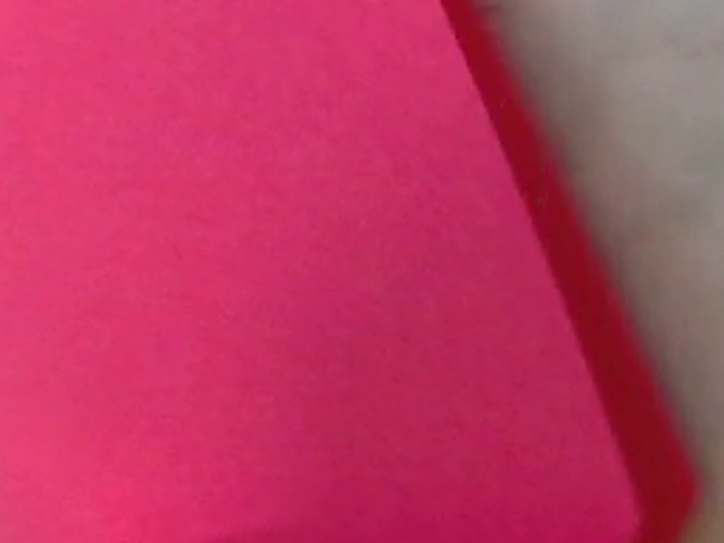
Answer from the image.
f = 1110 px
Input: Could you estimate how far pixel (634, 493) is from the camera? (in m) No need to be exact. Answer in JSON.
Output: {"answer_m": 0.07}
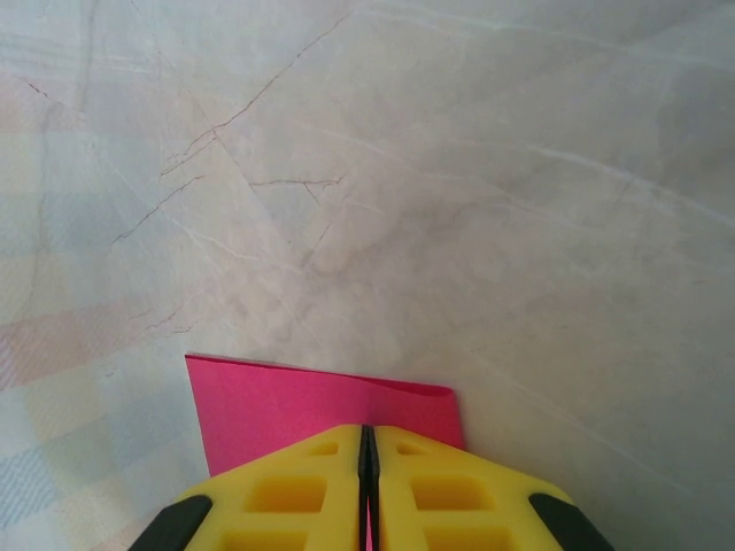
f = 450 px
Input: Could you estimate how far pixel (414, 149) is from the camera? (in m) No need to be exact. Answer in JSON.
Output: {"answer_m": 0.08}
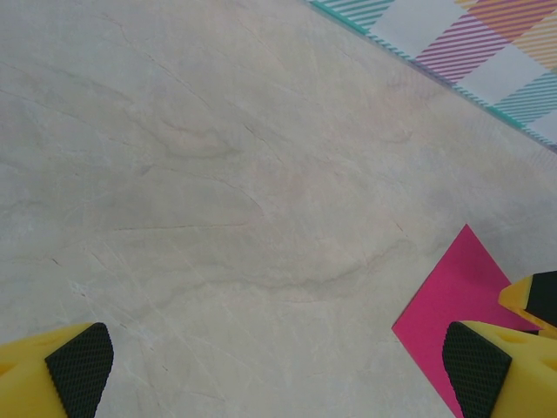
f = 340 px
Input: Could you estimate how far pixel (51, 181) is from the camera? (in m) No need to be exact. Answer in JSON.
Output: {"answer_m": 0.23}
